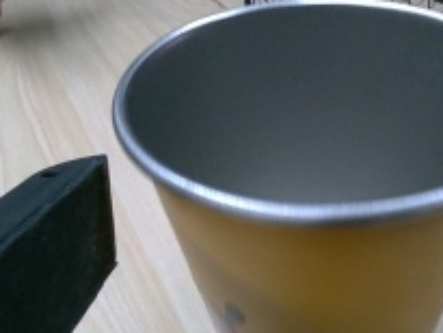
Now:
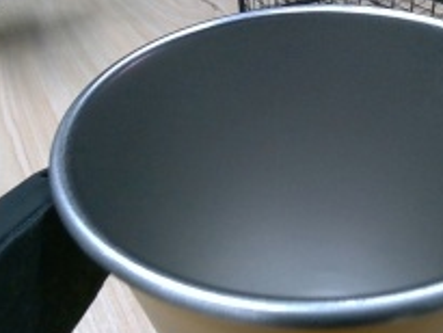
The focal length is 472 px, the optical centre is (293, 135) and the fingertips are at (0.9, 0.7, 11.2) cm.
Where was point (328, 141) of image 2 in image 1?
[333, 114]
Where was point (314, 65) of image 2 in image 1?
[322, 47]
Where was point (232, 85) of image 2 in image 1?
[250, 63]
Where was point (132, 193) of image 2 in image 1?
[169, 148]
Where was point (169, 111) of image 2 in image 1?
[198, 82]
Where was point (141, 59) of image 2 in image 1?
[175, 42]
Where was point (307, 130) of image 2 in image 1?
[315, 105]
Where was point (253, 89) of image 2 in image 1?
[269, 67]
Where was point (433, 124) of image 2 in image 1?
[423, 100]
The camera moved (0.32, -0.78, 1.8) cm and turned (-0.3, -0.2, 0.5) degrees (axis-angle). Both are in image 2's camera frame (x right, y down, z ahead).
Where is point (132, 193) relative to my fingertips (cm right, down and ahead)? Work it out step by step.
Same point in image 1: (169, 148)
Lens distortion: small
With the camera's turn undone = (169, 148) rotated by (0.3, 0.2, -0.5) degrees = (171, 147)
Shift in y = 147 - 193 = -46 px
Pixels from centre = 147 - 135 = 12 px
Depth = (focal length × move down - pixels from centre × move ahead) / shift = (472 × (-0.78) - 12 × 1.8) / (-46) = (-368.16 - 21.6) / (-46) = -389.76 / (-46) = 8.5 cm
Right of the camera = (x - centre x) × depth / focal length = (132 - 293) × 8.5 / 472 = -2.9 cm
Down from the camera = (y - centre y) × depth / focal length = (193 - 135) × 8.5 / 472 = 1.0 cm
Offset = (right, down, depth) - fingertips = (-2.9, 1.0, 8.5) - (0.9, 0.7, 11.2) = (-3.8, 0.3, -2.7) cm
If I closed now, would that point be between the fingertips? maybe
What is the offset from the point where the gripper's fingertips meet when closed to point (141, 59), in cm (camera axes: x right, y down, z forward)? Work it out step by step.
Same point in image 1: (175, 42)
Lens distortion: small
With the camera's turn undone = (175, 42) rotated by (0.3, 0.2, -0.5) degrees = (176, 41)
Shift in x = 176 - 141 = 35 px
Pixels from centre = 176 - 293 = -117 px
Depth = (focal length × move right - pixels from centre × move ahead) / shift = (472 × 0.32 - (-117) × 1.8) / 35 = (151.04 - (-210.6)) / 35 = 361.64 / 35 = 10.3 cm
Right of the camera = (x - centre x) × depth / focal length = (141 - 293) × 10.3 / 472 = -3.3 cm
Down from the camera = (y - centre y) × depth / focal length = (59 - 135) × 10.3 / 472 = -1.7 cm
Offset = (right, down, depth) - fingertips = (-3.3, -1.7, 10.3) - (0.9, 0.7, 11.2) = (-4.2, -2.4, -0.9) cm
If I closed now, would that point be between the fingertips? no
